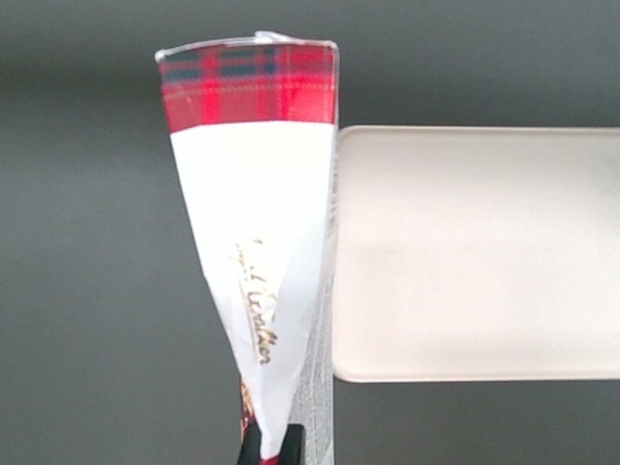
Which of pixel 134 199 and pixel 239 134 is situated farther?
pixel 134 199

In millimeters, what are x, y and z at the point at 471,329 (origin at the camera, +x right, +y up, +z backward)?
(172, -103, -581)

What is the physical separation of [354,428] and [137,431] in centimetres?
23.0

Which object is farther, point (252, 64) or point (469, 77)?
point (469, 77)

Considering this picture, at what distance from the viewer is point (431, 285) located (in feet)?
1.904

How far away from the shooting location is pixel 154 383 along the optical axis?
0.570 m

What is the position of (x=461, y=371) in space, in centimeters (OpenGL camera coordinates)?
(16.2, -14.9, -58.0)

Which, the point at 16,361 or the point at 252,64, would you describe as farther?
the point at 16,361

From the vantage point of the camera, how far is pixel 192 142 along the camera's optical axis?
0.463 feet

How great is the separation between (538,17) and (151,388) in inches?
22.10

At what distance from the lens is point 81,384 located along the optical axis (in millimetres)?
567

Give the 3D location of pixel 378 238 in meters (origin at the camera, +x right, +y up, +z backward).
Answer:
(0.072, -0.007, -0.579)

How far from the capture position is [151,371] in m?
0.570

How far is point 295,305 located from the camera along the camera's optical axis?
138 mm

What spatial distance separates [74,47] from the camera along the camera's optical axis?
0.574 metres

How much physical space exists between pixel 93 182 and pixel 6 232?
0.103 metres

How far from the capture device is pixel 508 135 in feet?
1.925

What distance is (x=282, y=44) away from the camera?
0.140 metres

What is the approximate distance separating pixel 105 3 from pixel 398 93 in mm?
312

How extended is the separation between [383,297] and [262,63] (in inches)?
18.12

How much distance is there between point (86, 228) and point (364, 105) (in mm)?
315
